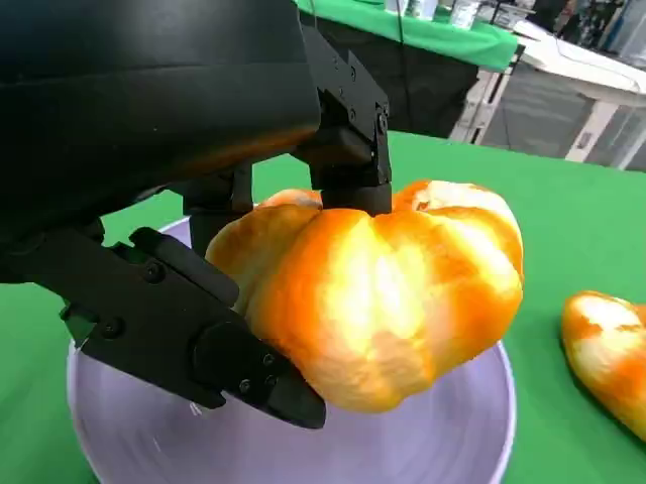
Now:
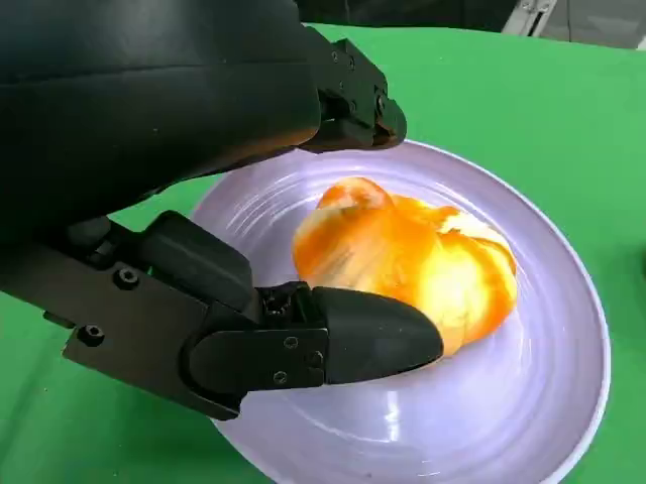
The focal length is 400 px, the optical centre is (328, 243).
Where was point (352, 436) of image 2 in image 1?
out of view
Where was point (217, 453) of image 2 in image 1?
out of view
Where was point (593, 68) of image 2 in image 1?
[512, 167]
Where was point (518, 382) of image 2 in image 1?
[430, 436]
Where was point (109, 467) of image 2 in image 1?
out of view
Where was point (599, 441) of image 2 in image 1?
out of view
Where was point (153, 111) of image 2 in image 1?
on the gripper
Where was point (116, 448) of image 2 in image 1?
out of view
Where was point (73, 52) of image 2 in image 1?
on the gripper
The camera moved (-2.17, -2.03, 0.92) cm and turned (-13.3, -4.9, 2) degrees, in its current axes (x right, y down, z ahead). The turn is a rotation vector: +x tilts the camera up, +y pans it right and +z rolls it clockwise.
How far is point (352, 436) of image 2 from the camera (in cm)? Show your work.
Same point in image 1: out of view, so can't triangulate
Depth by eye ~ 15.5 cm
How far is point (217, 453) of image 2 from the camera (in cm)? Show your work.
Same point in image 1: out of view, so can't triangulate
Depth by eye ~ 14.8 cm
